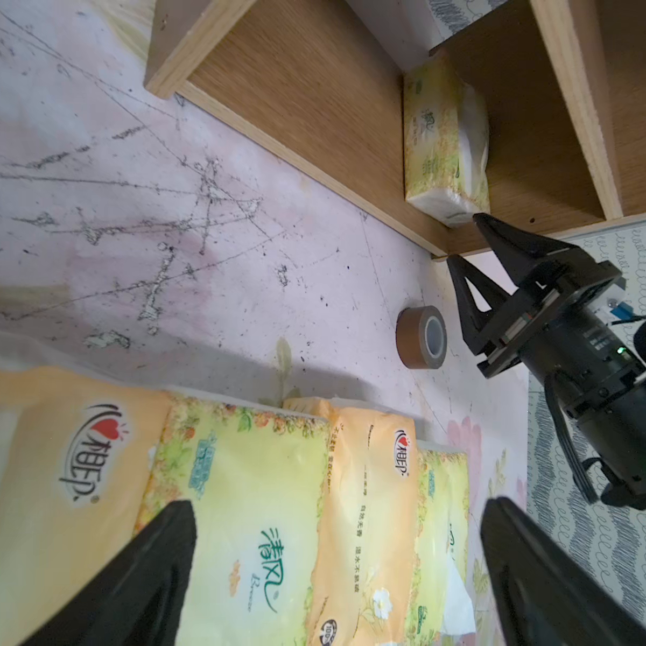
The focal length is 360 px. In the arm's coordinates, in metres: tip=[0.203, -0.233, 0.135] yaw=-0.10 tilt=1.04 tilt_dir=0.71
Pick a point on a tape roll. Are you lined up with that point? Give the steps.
Tape roll: at (419, 324)
Where the gripper would land, going straight down: (206, 482)
Gap right in the image ≈ 0.217 m
Gap up in the image ≈ 0.089 m
Image right, in the arm's axes = (cos(yaw), sin(yaw)) = (cos(-0.10), sin(-0.10)) = (0.995, -0.100)
Image up, in the arm's axes = (-sin(yaw), cos(yaw)) = (0.100, 0.995)
Move = gap right × image right + gap up × image up = 0.217 × (0.995, -0.100) + 0.089 × (0.100, 0.995) = (0.225, 0.067) m
Target = tip + move = (0.203, -0.233) + (0.225, 0.067) = (0.428, -0.166) m
Distance to move = √(0.225² + 0.067²) = 0.235 m
Lined up (within 0.02 m)? 0.235 ≥ 0.02, so no
